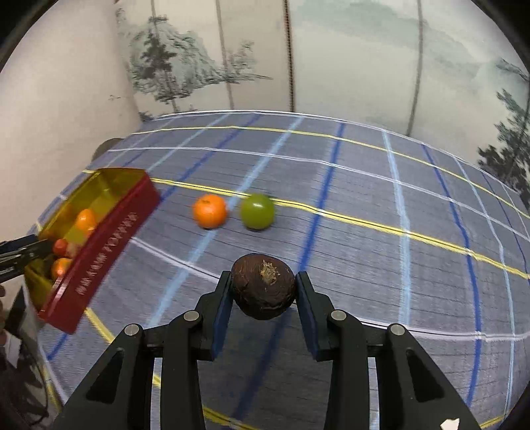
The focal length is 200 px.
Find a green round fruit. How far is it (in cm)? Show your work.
Position in the image: (257, 211)
Endpoints: (256, 230), (258, 193)
Size in the image = √((258 - 256)² + (230 - 193)²) = 37 px
Actual size ≈ 3.6 cm
Depth = focal length × actual size / size in the image = 200 × 3.6 / 37 = 19.5 cm
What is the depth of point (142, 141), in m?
0.467
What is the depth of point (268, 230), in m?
0.210
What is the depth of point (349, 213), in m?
0.216
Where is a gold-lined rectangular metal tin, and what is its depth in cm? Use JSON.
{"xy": [99, 254], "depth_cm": 17.1}
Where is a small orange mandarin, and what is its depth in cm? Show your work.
Position in the image: (210, 211)
Endpoints: (204, 194), (215, 228)
Size in the image = √((215 - 204)² + (228 - 194)²) = 36 px
Actual size ≈ 3.8 cm
Depth = focal length × actual size / size in the image = 200 × 3.8 / 36 = 21.1 cm
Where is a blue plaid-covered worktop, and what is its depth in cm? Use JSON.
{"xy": [364, 264], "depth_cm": 17.1}
